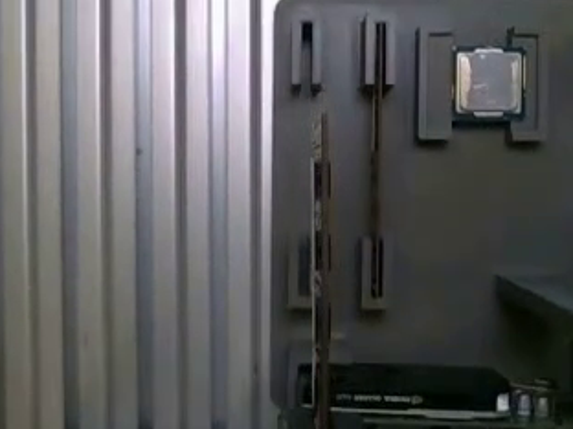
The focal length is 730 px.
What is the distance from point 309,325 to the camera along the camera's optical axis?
0.374 m

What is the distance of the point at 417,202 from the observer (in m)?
0.374

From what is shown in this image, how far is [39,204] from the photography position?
1.250 feet

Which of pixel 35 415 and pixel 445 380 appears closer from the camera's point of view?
pixel 445 380

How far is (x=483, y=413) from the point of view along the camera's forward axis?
308 mm

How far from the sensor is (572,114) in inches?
14.69

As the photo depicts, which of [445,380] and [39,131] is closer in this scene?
[445,380]

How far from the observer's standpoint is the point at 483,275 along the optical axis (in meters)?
0.377

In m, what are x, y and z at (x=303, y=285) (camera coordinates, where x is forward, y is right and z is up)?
(0.363, 0.009, -0.035)

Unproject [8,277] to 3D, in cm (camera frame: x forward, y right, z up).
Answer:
(38.3, -14.8, -3.4)

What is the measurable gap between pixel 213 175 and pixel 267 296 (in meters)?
0.070

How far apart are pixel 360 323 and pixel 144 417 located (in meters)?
0.127

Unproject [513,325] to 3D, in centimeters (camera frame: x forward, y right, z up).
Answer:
(37.8, 11.7, -5.7)

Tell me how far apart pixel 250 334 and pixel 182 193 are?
0.083 meters

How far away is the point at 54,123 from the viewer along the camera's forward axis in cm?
37.9

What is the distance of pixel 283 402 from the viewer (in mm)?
382

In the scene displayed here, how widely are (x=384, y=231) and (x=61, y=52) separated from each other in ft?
0.637

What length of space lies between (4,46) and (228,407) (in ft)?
0.740

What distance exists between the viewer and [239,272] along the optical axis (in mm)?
384

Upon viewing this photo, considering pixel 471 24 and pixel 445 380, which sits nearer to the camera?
pixel 445 380

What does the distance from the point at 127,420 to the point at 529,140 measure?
0.255 metres
